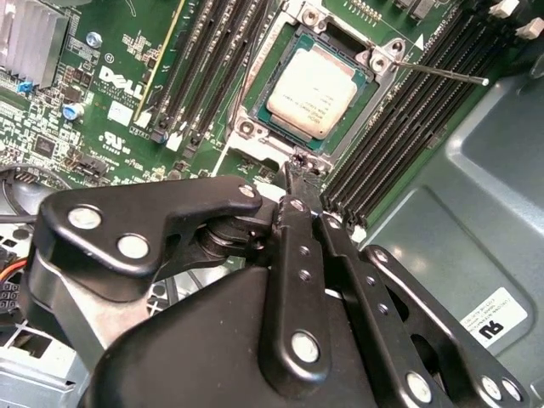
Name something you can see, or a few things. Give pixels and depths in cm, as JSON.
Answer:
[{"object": "cpu", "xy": [316, 88], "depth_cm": 19.0}]

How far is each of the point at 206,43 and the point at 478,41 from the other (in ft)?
0.493

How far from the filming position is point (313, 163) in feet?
0.712

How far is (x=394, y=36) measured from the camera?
0.608 ft

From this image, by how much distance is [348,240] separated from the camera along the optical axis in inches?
4.76

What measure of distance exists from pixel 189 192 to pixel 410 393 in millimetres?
71

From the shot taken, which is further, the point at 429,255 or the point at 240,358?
the point at 429,255

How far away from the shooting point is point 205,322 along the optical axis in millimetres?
65

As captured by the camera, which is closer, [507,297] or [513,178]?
[507,297]

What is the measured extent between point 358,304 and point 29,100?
0.222m

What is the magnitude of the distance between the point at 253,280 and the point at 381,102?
6.36 inches

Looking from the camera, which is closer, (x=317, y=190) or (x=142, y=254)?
(x=142, y=254)

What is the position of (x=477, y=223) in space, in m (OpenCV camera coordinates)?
(0.102, 0.011, 0.165)

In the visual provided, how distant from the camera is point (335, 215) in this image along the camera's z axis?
8.82 inches

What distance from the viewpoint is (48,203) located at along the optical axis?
6.7cm

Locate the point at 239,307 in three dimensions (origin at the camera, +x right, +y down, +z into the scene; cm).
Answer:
(-0.7, 2.3, 7.3)

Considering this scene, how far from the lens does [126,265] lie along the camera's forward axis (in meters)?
0.064

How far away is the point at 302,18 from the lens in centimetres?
17.6
